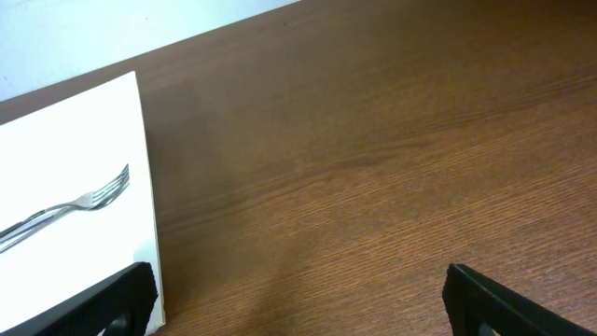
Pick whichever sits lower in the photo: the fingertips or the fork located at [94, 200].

the fingertips

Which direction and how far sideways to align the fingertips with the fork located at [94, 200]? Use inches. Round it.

left: 8 in

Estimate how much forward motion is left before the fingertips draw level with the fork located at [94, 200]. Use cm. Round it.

20 cm

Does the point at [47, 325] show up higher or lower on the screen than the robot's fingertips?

lower

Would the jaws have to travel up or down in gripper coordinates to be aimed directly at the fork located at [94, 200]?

down

